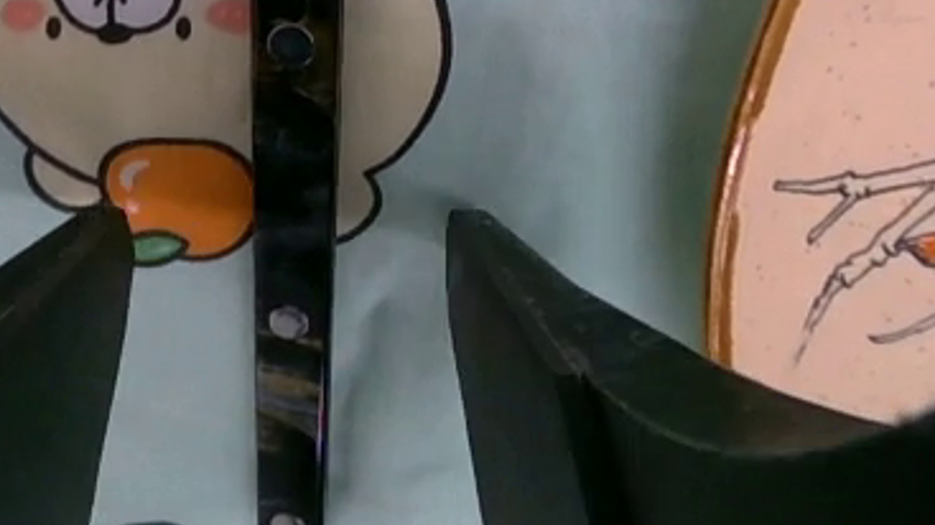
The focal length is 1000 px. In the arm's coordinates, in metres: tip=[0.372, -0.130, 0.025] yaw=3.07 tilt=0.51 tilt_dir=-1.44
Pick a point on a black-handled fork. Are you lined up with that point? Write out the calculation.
Black-handled fork: at (289, 131)
Spot straight below the gripper: (281, 227)
Gap right in the picture ≈ 0.002 m
Gap up in the picture ≈ 0.016 m
Picture right, in the arm's axes = (cos(yaw), sin(yaw)) = (cos(3.07), sin(3.07)) = (-0.997, 0.072)
Picture up, in the arm's axes = (-sin(yaw), cos(yaw)) = (-0.072, -0.997)
Move = gap right · picture right + gap up · picture up = 0.002 · (-0.997, 0.072) + 0.016 · (-0.072, -0.997) = (-0.003, -0.016) m
Target = tip + move = (0.372, -0.130) + (-0.003, -0.016) = (0.369, -0.146) m
Length of the move = √((-0.003)² + (-0.016)²) = 0.016 m
Lined up (within 0.02 m)? 0.016 < 0.02, so yes
